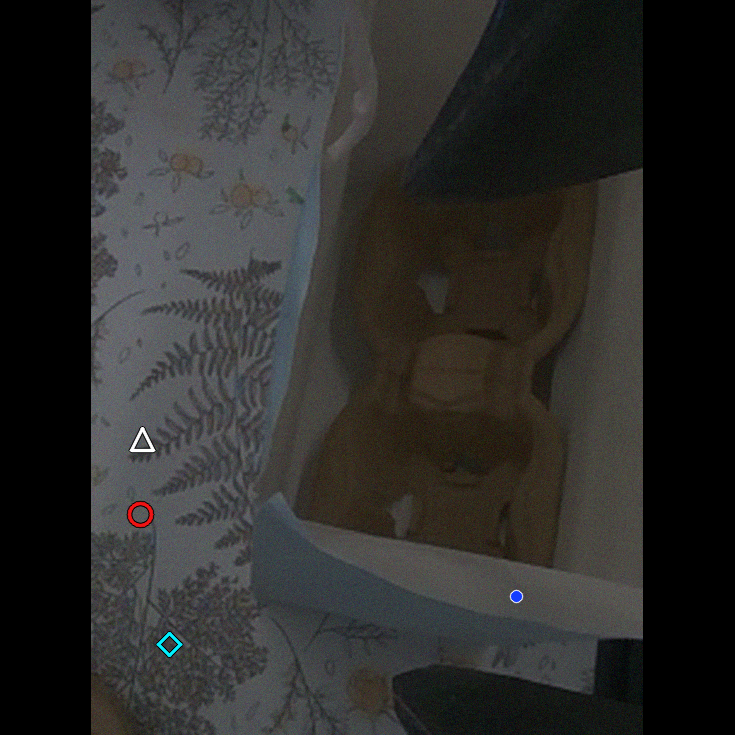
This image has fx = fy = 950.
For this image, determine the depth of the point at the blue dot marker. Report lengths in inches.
7.2 inches

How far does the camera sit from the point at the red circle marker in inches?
16.8 inches

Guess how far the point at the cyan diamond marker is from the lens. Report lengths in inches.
16.2 inches

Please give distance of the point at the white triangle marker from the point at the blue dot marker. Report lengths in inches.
11.3 inches

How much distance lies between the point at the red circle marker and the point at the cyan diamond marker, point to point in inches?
2.4 inches

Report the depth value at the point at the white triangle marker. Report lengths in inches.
17.2 inches

